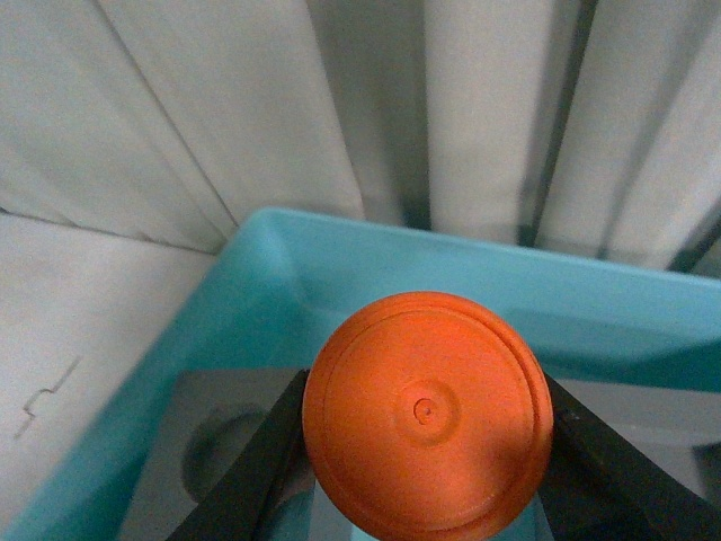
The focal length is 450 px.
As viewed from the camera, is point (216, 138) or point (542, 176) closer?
point (542, 176)

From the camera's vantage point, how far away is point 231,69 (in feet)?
0.772

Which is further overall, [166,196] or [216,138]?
[166,196]

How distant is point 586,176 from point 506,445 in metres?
0.181

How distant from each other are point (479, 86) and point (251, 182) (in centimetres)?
17.3

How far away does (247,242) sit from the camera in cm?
29.6

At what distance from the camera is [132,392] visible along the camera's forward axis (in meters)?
0.224

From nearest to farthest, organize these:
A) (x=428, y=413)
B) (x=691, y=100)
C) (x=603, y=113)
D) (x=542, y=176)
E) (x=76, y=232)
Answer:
1. (x=428, y=413)
2. (x=691, y=100)
3. (x=603, y=113)
4. (x=542, y=176)
5. (x=76, y=232)

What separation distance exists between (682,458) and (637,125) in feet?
0.463

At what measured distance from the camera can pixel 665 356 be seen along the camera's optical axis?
251mm

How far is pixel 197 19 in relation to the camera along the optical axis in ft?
0.706

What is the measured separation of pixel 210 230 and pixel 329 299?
0.397 ft

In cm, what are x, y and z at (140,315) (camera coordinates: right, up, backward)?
(-19.7, -3.5, -39.8)

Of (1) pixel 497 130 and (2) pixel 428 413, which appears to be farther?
(1) pixel 497 130

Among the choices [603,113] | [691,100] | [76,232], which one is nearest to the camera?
[691,100]

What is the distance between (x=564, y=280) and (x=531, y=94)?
0.333 feet

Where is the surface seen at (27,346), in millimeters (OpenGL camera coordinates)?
(-303, -64, -403)

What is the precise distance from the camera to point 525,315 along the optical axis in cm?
27.7

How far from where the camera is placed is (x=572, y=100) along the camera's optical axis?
19.2cm

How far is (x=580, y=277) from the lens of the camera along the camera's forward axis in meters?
0.238

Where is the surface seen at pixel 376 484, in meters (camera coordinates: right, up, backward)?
(0.003, -0.034, -0.073)

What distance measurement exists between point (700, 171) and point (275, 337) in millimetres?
280

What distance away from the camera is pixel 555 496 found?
79 mm
